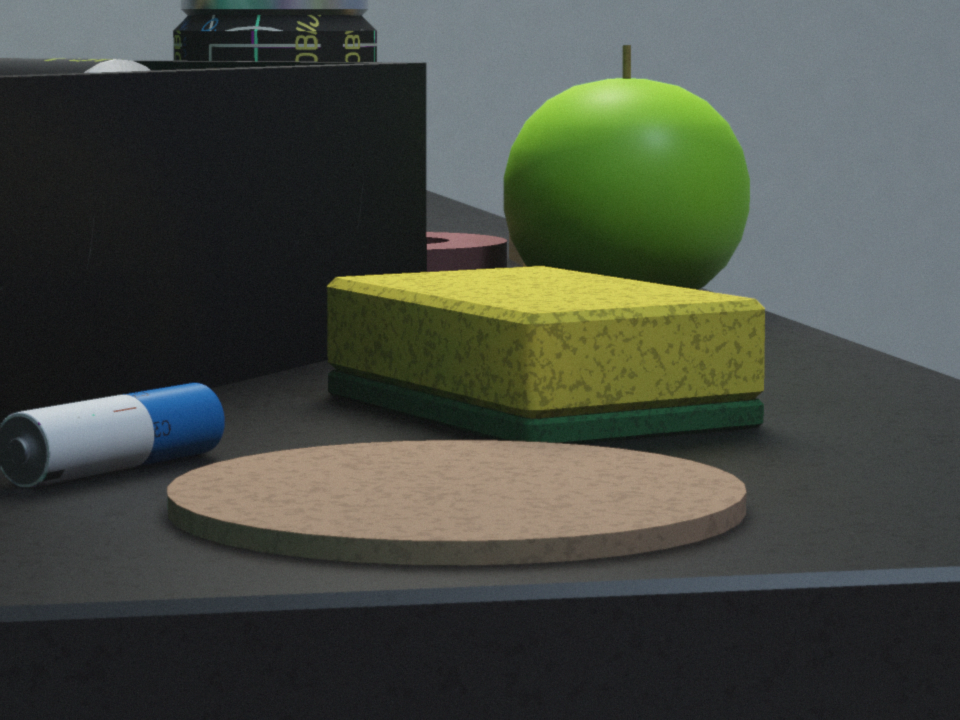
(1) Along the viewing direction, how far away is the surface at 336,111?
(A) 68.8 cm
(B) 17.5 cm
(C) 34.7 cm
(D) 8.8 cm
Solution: A
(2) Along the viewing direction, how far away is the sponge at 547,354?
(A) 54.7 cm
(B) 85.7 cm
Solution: A
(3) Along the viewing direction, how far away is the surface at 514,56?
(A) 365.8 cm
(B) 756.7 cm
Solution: A
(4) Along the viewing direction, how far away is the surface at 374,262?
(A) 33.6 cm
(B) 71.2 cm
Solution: B
